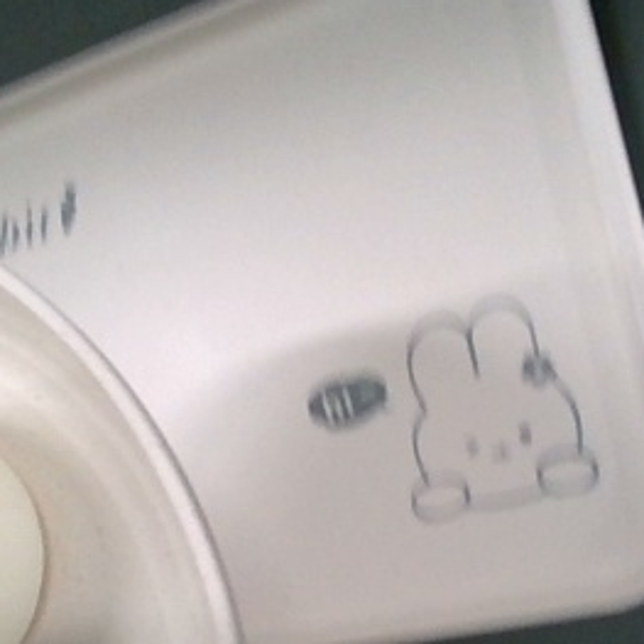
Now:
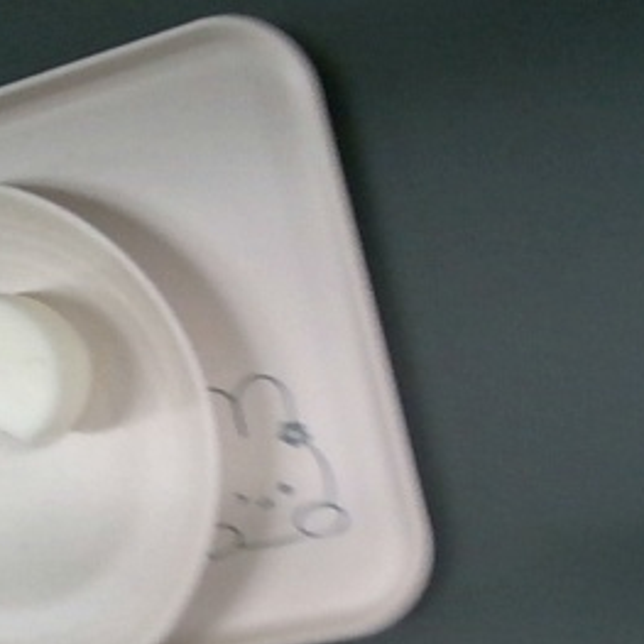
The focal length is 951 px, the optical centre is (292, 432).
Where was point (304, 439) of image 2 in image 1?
[551, 378]
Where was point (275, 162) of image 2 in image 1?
[526, 69]
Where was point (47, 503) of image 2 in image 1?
[248, 453]
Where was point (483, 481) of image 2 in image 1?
out of view
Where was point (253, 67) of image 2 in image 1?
out of view
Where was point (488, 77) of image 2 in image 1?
out of view
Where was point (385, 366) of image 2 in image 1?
out of view
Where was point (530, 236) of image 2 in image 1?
out of view
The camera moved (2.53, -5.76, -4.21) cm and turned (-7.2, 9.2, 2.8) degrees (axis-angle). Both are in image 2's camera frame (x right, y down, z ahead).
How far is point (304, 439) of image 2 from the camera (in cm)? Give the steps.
Same point in image 1: (551, 378)
Lens distortion: small
With the camera's turn undone = (551, 378) rotated by (7.2, -9.2, -2.8) degrees = (389, 251)
Disparity in y = 251 − 439 = -188 px
Pixels from centre = 251 − 432 = -181 px
Depth = (focal length × move down − pixels from centre × move ahead) / disparity = (951 × (-5.76) − (-181) × (-4.21)) / (-188) = (-5477.76 − 762.01) / (-188) = -6239.77 / (-188) = 33.2 cm
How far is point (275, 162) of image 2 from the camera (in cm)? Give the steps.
Same point in image 1: (526, 69)
Lens distortion: small
With the camera's turn undone = (526, 69) rotated by (7.2, -9.2, -2.8) degrees = (356, -72)
Disparity in y = -72 − 162 = -234 px
Pixels from centre = -72 − 432 = -504 px
Depth = (focal length × move down − pixels from centre × move ahead) / disparity = (951 × (-5.76) − (-504) × (-4.21)) / (-234) = (-5477.76 − 2121.84) / (-234) = -7599.6 / (-234) = 32.5 cm
